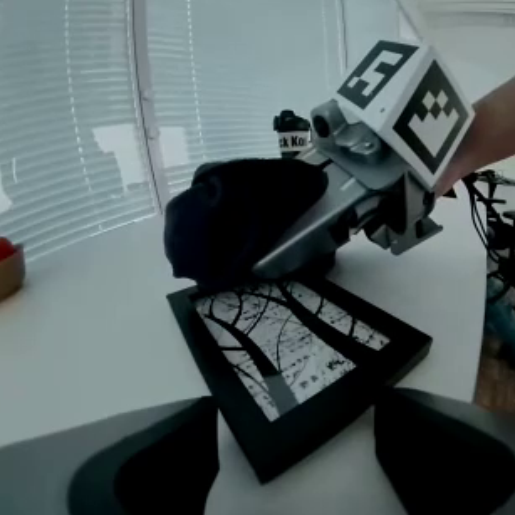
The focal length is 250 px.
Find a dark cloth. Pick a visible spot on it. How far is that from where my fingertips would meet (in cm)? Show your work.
Where the fingertips would meet: at (304, 387), depth: about 11.0 cm
Dark cloth: at (239, 205), depth: about 15.6 cm
Ahead = object depth - fingertip depth = 15.6 - 11.0 = 4.6 cm
Right of the fingertips: about -3.8 cm
Down from the fingertips: about -9.6 cm
Straight-line distance = sqrt(ahead^2 + right^2 + down^2) = sqrt(4.6^2 + (-3.8)^2 + (-9.6)^2) = 11.3 cm
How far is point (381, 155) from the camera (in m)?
0.146
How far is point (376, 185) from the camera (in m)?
0.146
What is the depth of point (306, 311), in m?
0.174
